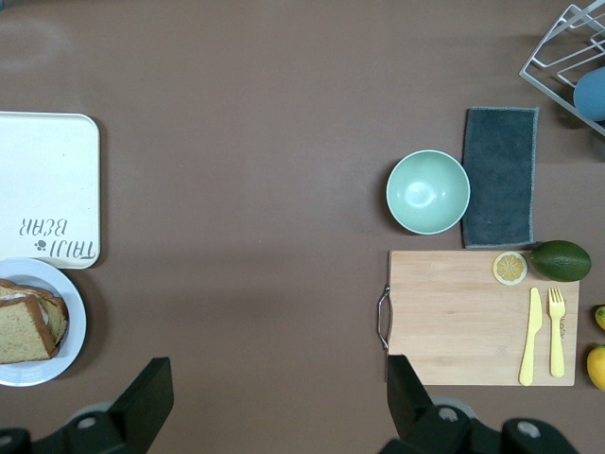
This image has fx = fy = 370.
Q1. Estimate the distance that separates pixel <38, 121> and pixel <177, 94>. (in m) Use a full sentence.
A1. Between pixel <38, 121> and pixel <177, 94>, the distance is 0.243 m.

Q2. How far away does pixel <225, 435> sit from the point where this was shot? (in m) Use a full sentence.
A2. Measured from the camera, pixel <225, 435> is 0.654 m away.

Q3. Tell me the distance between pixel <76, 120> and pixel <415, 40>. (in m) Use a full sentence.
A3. Taking depth into account, pixel <76, 120> and pixel <415, 40> are 0.589 m apart.

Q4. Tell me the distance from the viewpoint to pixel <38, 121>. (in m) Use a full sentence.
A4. Pixel <38, 121> lies at roughly 0.617 m from the camera.

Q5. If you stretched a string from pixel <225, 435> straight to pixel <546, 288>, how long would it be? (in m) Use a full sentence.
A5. The vector from pixel <225, 435> to pixel <546, 288> has a length of 0.622 m.

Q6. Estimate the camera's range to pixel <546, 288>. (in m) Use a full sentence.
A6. In camera coordinates, pixel <546, 288> has a depth of 0.625 m.

